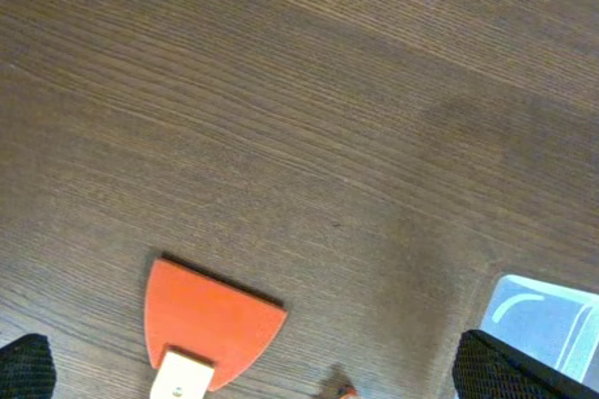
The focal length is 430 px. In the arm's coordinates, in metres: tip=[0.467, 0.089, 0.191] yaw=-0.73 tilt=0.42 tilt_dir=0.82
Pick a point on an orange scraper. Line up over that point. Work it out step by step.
Orange scraper: at (213, 326)
Spot straight below the gripper: (254, 243)
Error right in the picture: about -0.028 m
Error up in the picture: about -0.057 m
Picture right, in the arm's axes = (cos(yaw), sin(yaw)) = (cos(-0.73), sin(-0.73)) = (0.745, -0.667)
Picture up, in the arm's axes = (-sin(yaw), cos(yaw)) = (0.667, 0.745)
Move = error right * picture right + error up * picture up = -0.028 * (0.745, -0.667) + (-0.057) * (0.667, 0.745) = (-0.059, -0.024) m
Target = tip + move = (0.467, 0.089) + (-0.059, -0.024) = (0.408, 0.065) m
Distance to move = sqrt((-0.059)^2 + (-0.024)^2) = 0.064 m
Lined up to begin with (within 0.02 m)? 0.064 >= 0.02, so no
